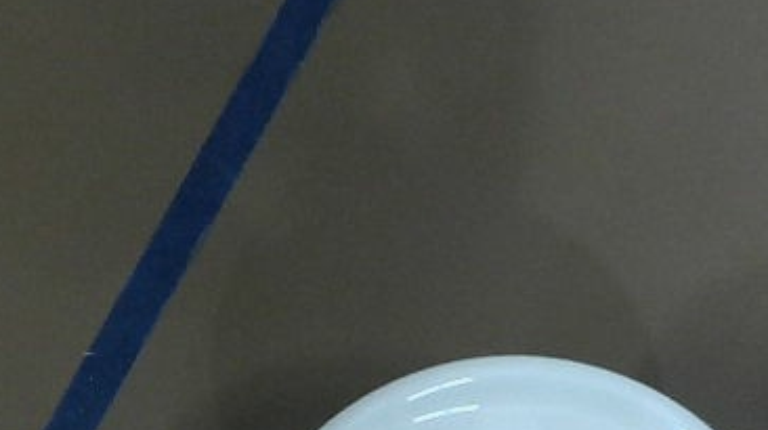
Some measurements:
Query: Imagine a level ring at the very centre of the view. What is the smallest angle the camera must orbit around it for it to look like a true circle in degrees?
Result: 7°.
